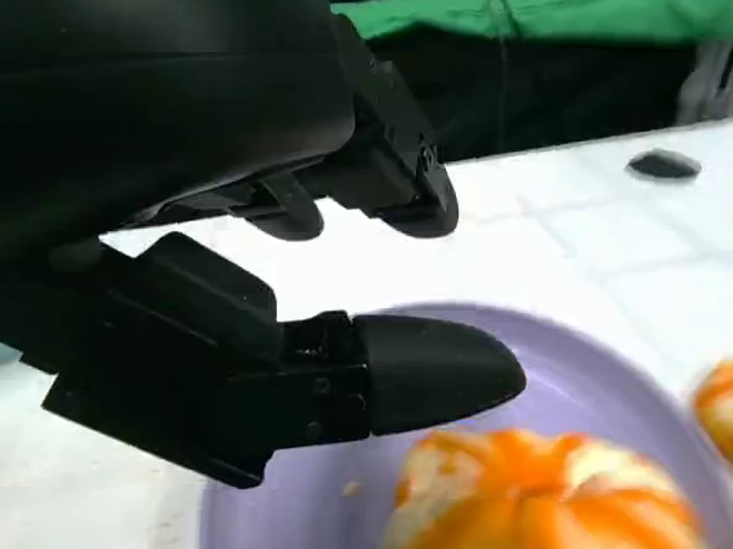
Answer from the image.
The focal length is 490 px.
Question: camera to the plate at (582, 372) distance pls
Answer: Around 24 cm.

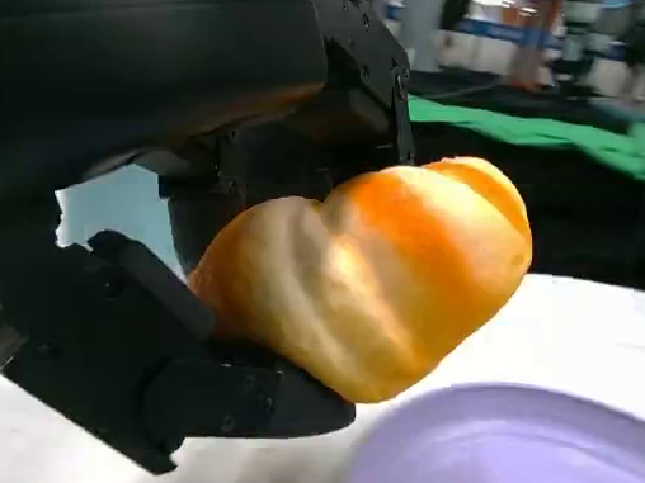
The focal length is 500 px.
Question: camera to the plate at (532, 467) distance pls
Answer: Around 22 cm.

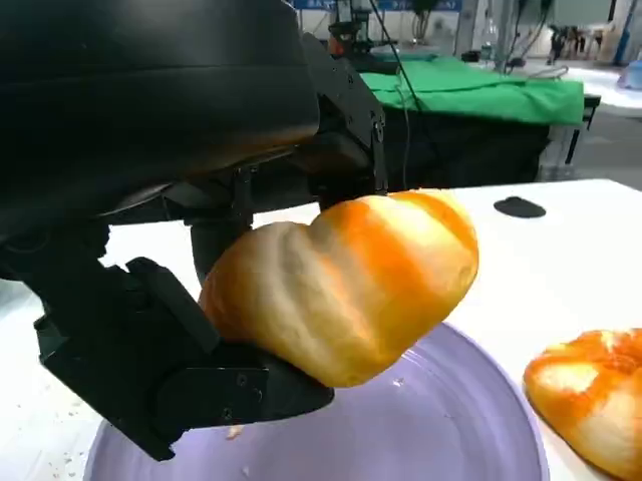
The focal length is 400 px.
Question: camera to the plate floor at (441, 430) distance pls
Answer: Around 20 cm.

